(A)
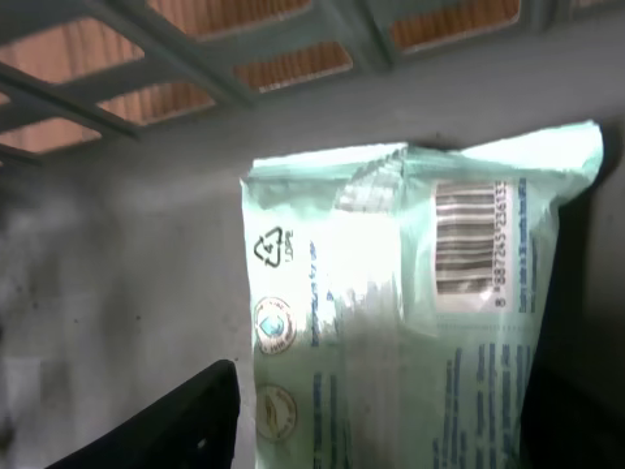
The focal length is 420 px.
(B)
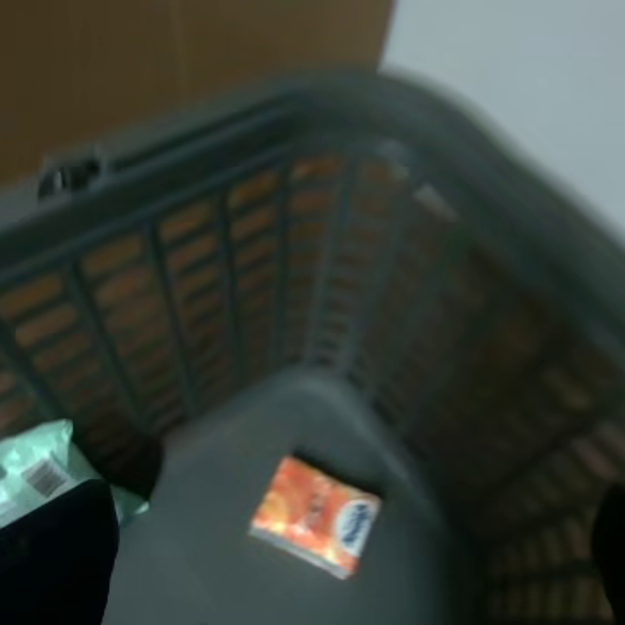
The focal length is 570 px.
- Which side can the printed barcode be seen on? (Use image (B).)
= left
